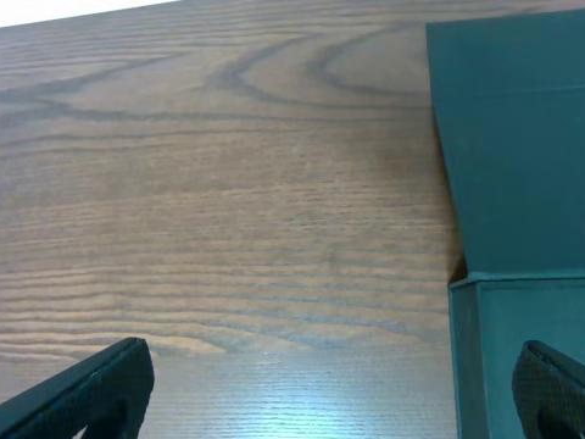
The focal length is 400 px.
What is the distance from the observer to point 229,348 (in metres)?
0.336

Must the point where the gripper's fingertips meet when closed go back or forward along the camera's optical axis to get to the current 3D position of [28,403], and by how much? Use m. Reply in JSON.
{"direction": "back", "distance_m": 0.027}

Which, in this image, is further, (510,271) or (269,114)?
(269,114)

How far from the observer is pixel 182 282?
0.357 meters

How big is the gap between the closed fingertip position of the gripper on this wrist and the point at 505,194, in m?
0.237

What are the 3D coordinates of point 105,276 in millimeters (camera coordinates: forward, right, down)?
(373, -168, 51)

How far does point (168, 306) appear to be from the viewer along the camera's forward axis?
1.164 feet

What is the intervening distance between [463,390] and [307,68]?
0.307 metres

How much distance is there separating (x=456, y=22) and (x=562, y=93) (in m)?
0.115

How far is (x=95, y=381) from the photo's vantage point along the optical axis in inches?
3.09

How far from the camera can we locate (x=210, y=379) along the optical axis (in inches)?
13.17

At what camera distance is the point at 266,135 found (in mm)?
369

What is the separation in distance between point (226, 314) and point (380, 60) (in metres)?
0.268

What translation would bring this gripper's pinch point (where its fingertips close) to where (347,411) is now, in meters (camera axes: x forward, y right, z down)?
(0.212, 0.036, 0.117)

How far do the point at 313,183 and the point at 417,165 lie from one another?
92 millimetres

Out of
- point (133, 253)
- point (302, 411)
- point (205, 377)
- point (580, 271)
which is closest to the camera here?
point (580, 271)

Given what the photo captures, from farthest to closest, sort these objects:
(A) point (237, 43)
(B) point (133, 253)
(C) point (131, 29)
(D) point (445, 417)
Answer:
(C) point (131, 29) → (A) point (237, 43) → (B) point (133, 253) → (D) point (445, 417)

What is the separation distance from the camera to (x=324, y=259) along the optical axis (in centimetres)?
33.5

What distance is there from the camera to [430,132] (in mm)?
338

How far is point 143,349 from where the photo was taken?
0.322ft

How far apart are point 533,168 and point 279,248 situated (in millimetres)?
212

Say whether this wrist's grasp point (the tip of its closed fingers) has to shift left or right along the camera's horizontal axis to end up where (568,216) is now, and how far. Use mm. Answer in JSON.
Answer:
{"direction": "right", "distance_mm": 180}

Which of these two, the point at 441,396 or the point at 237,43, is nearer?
the point at 441,396

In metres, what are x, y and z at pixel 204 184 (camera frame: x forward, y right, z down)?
(0.372, -0.080, -0.032)

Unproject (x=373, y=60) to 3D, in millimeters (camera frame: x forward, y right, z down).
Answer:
(364, 76, -149)

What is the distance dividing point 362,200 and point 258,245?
3.86 inches

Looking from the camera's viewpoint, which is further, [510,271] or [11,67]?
[11,67]
